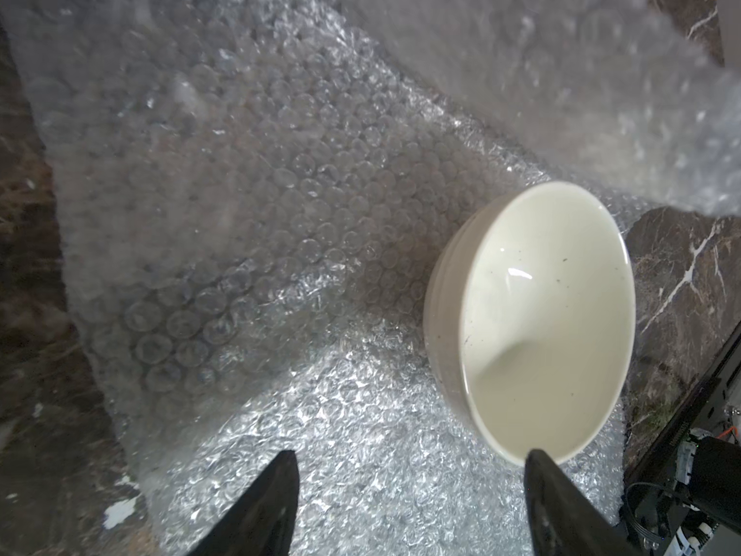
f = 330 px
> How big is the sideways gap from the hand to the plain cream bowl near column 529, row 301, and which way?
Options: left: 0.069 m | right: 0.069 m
right: 0.069 m
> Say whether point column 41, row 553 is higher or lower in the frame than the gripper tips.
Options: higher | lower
lower
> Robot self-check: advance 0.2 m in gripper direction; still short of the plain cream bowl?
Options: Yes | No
No
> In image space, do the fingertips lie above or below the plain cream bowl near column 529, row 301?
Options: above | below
below
